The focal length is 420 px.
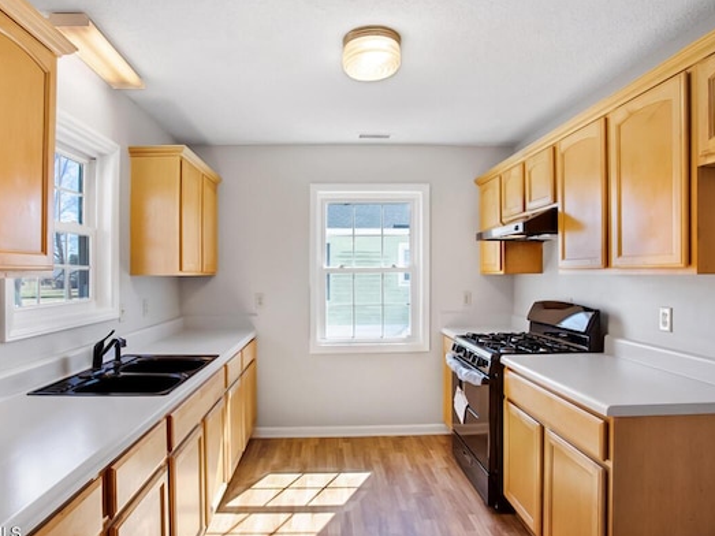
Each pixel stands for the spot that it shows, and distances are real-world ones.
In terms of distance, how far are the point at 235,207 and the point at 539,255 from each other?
2.45 metres

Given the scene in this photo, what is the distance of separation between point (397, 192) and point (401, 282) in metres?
0.79

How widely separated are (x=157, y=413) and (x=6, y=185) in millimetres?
847

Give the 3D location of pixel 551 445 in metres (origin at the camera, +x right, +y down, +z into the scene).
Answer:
(0.87, 0.80, 1.94)

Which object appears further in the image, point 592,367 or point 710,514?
point 592,367

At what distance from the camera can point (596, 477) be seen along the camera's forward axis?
1.61 m

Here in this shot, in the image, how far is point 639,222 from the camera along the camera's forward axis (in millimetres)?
1845

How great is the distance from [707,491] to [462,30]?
80.4 inches

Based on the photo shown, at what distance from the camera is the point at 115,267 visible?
7.59 feet

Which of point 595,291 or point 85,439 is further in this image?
point 595,291

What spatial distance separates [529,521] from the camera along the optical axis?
213 cm

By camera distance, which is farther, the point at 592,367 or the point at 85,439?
the point at 592,367

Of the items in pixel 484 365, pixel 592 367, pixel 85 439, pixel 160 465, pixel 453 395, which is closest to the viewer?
pixel 85 439

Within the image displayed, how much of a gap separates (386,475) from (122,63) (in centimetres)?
291

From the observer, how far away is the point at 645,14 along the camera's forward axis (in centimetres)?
179

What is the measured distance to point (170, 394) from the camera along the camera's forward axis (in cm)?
160

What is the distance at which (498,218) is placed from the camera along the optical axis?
3.24 metres

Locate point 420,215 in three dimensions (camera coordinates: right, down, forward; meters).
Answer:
(0.54, -0.46, 3.64)

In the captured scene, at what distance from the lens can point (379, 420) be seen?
140 inches

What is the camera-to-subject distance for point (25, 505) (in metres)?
0.82

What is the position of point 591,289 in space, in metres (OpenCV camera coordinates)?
(1.44, 0.13, 2.66)

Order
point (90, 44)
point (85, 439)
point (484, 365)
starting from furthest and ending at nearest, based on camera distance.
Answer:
point (484, 365) > point (90, 44) > point (85, 439)

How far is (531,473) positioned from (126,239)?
2576 millimetres
